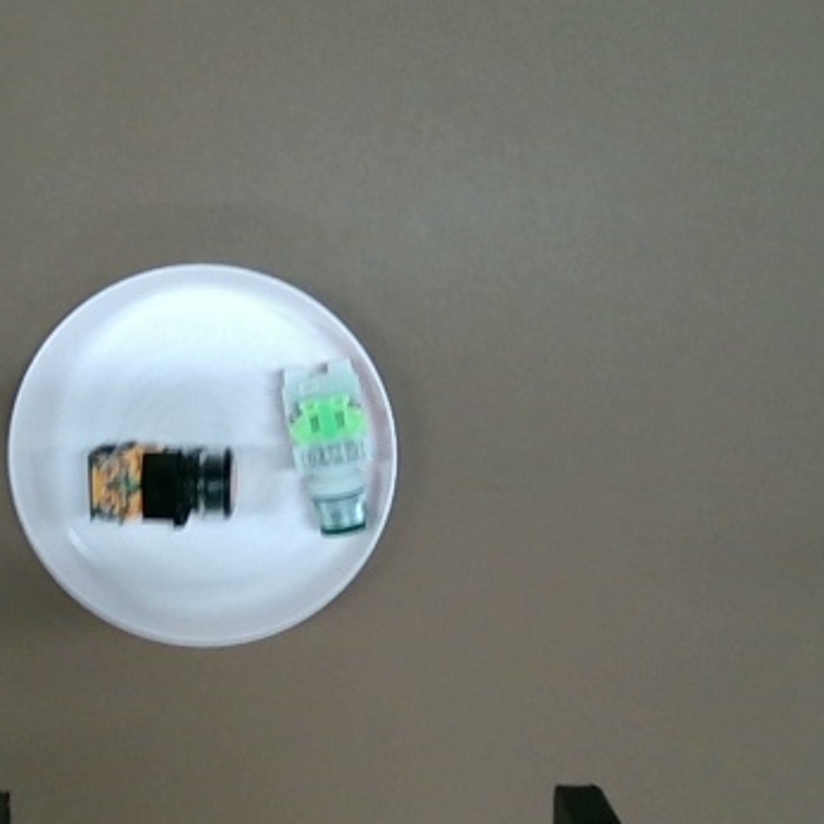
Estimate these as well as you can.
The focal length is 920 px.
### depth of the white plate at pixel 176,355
About 44.1 centimeters.

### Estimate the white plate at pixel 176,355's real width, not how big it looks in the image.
About 18.3 centimeters.

